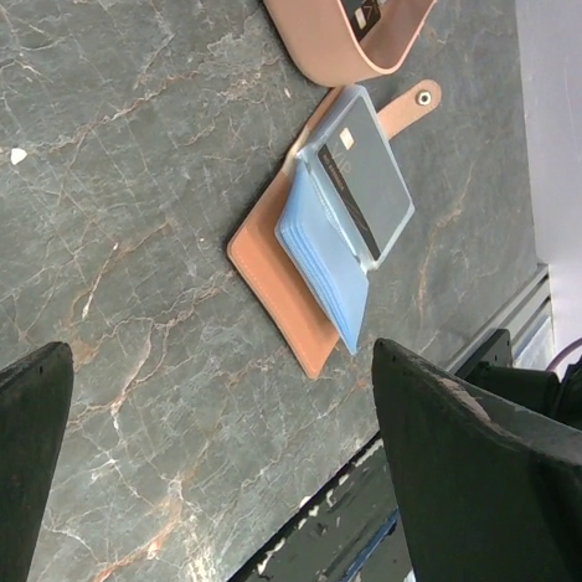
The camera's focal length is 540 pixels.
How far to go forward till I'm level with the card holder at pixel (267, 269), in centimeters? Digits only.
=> 9.5
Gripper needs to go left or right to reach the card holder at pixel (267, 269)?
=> right
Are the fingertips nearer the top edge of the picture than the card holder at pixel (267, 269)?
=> no
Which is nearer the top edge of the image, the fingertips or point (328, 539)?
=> the fingertips
